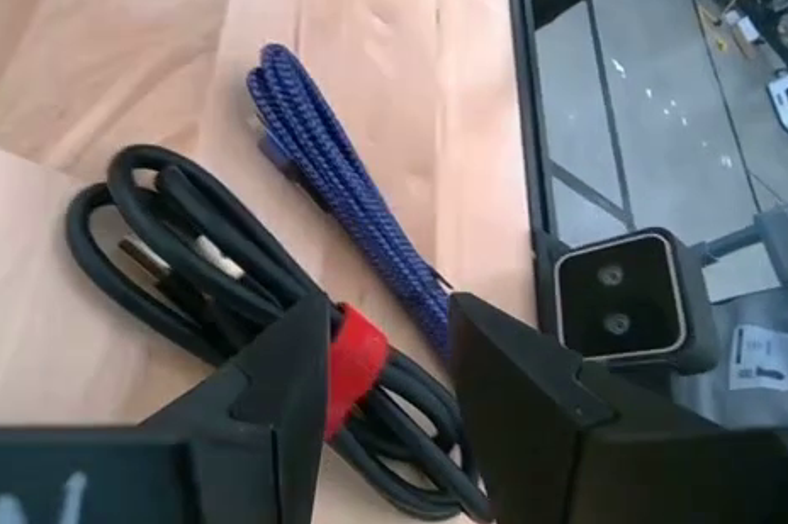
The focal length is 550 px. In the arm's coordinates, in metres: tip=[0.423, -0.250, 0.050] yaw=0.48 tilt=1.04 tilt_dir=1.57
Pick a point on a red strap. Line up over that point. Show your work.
Red strap: at (352, 365)
Spot straight below the gripper: (269, 371)
Error right in the image: about 0.007 m
Error up in the image: about -0.002 m
Image right, in the arm's axes = (cos(yaw), sin(yaw)) = (cos(0.48), sin(0.48)) = (0.887, 0.462)
Image up, in the arm's axes = (-sin(yaw), cos(yaw)) = (-0.462, 0.887)
Move = error right * image right + error up * image up = 0.007 * (0.887, 0.462) + (-0.002) * (-0.462, 0.887) = (0.007, 0.001) m
New position = tip + move = (0.423, -0.250) + (0.007, 0.001) = (0.430, -0.249) m
Length of the move = sqrt(0.007^2 + 0.001^2) = 0.007 m
Lined up before moving (within 0.02 m)? 0.007 < 0.02, so yes
